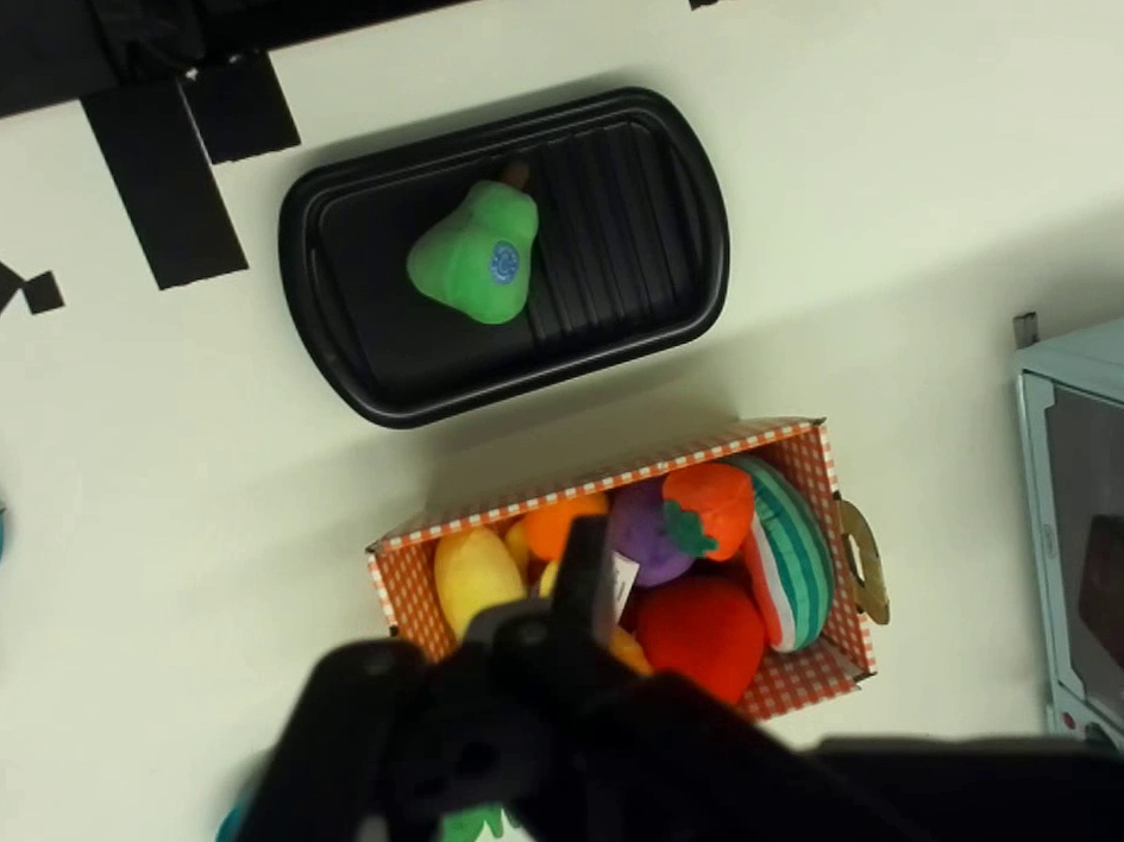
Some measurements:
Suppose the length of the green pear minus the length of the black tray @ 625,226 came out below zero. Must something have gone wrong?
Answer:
no
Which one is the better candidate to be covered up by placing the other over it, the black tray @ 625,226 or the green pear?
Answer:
the green pear
